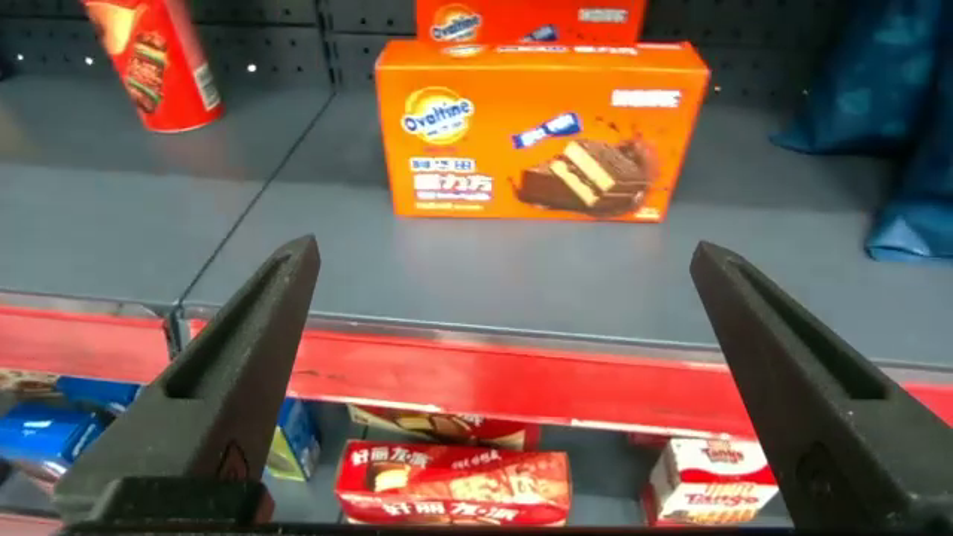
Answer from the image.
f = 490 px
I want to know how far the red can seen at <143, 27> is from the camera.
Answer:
14.1 inches
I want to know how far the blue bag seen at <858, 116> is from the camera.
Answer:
14.4 inches
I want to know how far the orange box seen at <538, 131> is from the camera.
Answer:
11.7 inches
